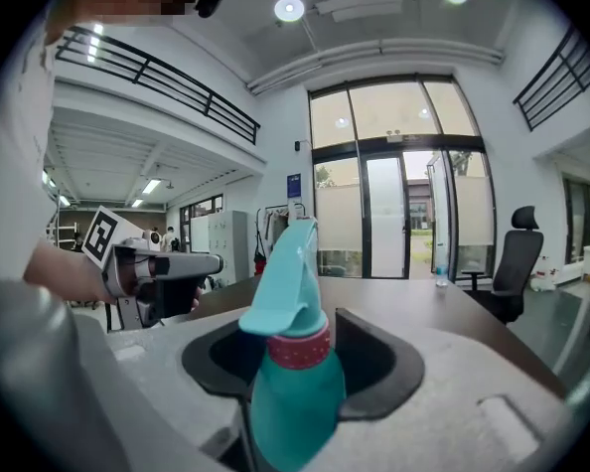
Checking: how far is the surface at column 401, row 128 from my camera right now?
Around 204 cm.

Camera-to-surface at column 402, row 141 range?
Around 200 cm.

How far is the surface at column 230, row 292 located from the surface at column 248, row 298?
Around 13 cm.

How far away from the viewer does the surface at column 230, row 292 sit?
Around 72 cm.

In this picture, how far from the camera is the surface at column 372, row 103?
Around 221 cm.

Can you tell how much farther the camera is from the surface at column 267, row 232 than from the surface at column 248, row 298?
Around 185 cm.

How far off is the surface at column 213, row 117 from whoever took this picture?
Around 203 cm.

